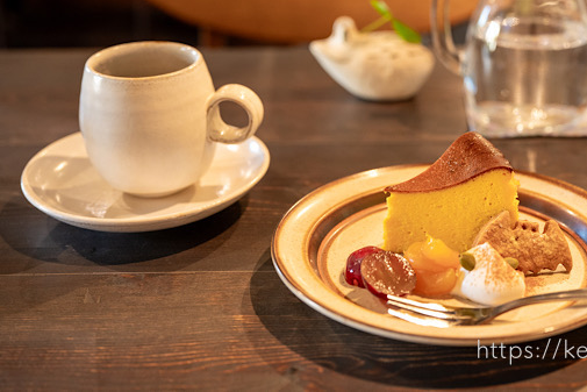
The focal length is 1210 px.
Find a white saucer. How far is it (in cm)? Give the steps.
Location: (127, 212)
Edge pixels: (22, 191), (262, 177)
Size in pixels = √((262 − 22)² + (191 − 177)²) = 240 px
Real size ≈ 15.1 cm
Depth = focal length × real size ÷ size in pixels = 1210 × 15.1 ÷ 240 = 76.1 cm
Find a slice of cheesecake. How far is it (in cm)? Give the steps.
Location: (451, 197)
Edge pixels: (384, 236), (508, 163)
Size in pixels = √((508 − 384)² + (236 − 163)²) = 144 px
Real size ≈ 8.2 cm
Depth = focal length × real size ÷ size in pixels = 1210 × 8.2 ÷ 144 = 68.9 cm
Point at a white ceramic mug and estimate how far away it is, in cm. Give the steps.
Location: (157, 116)
Edge pixels: (80, 109), (259, 123)
Size in pixels = √((259 − 80)² + (123 − 109)²) = 180 px
Real size ≈ 10.9 cm
Depth = focal length × real size ÷ size in pixels = 1210 × 10.9 ÷ 180 = 73.3 cm
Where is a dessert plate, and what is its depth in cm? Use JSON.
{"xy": [362, 225], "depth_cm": 71.8}
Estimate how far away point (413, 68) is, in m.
0.936
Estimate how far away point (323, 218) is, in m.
0.703
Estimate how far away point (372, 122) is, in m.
0.909
